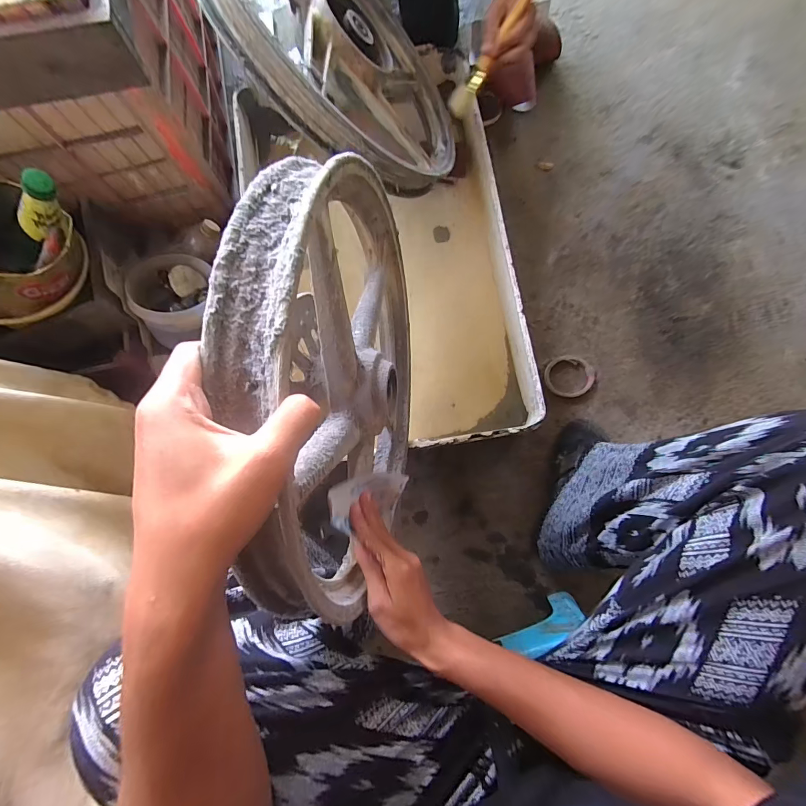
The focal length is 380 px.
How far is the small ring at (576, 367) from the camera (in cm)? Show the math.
Edge pixels: (542, 376), (596, 376)
Physical span ≈ 10.7 cm
Span in pixels = 596 - 542 = 54 px
Depth = focal length × physical span / span in pixels = 380 × 10.7 / 54 = 75.3 cm
